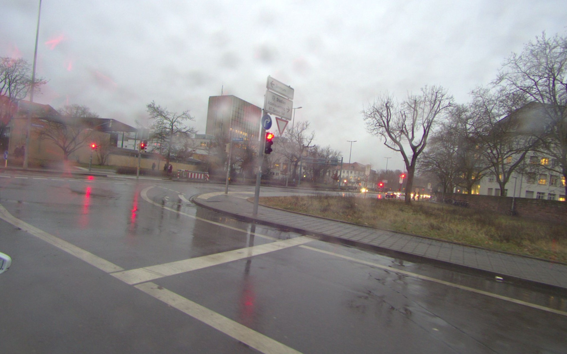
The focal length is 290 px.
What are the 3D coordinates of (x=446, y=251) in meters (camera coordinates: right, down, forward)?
(4.69, 1.85, 8.46)

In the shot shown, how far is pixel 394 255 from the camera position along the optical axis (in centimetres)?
790

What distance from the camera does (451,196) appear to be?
57.8 meters

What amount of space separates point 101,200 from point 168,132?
42.7 metres

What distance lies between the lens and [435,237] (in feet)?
33.3

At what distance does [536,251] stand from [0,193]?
18.6 meters

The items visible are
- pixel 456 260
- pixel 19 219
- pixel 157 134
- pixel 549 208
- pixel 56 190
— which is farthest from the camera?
pixel 157 134

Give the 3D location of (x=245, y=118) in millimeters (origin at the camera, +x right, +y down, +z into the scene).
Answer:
(-1561, -2532, 11520)

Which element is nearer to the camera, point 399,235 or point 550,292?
point 550,292

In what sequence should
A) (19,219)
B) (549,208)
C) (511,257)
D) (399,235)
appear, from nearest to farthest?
(511,257)
(399,235)
(19,219)
(549,208)

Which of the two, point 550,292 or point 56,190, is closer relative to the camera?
point 550,292

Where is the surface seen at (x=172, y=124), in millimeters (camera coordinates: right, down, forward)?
(-21626, -11271, 55889)

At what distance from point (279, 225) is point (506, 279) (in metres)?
6.20

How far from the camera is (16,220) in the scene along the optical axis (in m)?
10.8

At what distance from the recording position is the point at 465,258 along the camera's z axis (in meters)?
7.79

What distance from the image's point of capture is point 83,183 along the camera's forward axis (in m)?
15.4

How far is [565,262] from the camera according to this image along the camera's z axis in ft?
27.4

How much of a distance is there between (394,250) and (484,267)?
2.04 metres

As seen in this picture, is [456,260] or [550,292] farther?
[456,260]

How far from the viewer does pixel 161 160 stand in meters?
64.1

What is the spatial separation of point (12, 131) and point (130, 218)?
6747mm

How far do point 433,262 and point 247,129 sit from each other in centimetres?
788

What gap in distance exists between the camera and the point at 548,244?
10288mm
